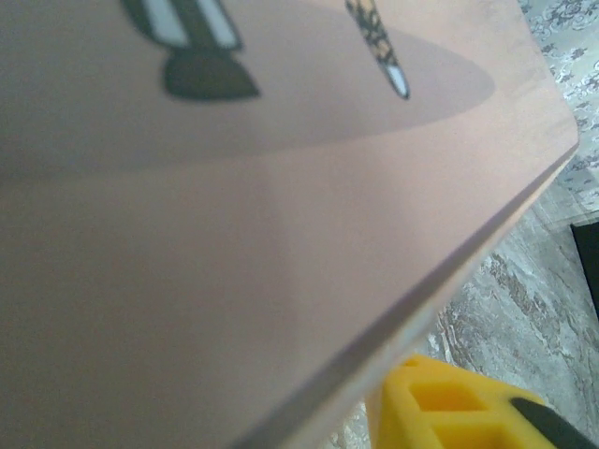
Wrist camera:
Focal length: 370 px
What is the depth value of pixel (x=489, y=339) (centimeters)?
21.9 cm.
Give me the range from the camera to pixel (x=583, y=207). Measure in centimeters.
65.9 cm.
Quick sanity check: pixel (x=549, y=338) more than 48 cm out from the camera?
No.
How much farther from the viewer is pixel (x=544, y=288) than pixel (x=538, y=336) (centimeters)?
4.3 cm.
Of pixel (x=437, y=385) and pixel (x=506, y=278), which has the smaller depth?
Pixel (x=437, y=385).
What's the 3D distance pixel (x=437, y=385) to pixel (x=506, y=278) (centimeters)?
23.4 cm.
